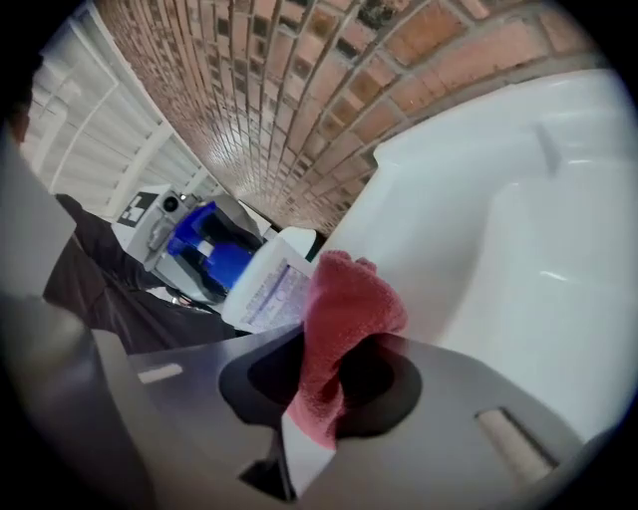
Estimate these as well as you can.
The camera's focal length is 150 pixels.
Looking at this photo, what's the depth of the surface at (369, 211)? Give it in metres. 0.242
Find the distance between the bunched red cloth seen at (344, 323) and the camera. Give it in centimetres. 7.7
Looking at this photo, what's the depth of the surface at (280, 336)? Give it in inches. 3.1
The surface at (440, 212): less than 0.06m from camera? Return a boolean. False
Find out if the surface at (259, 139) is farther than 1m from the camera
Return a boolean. False
